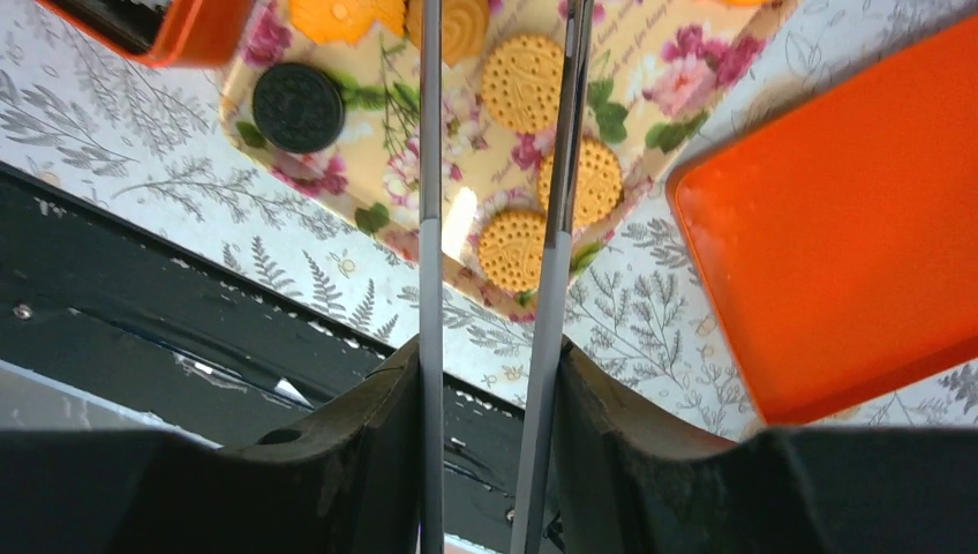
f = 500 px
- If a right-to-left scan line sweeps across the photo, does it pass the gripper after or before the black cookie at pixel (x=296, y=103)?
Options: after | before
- before
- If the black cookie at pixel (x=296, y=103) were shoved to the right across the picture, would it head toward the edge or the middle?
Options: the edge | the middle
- the middle
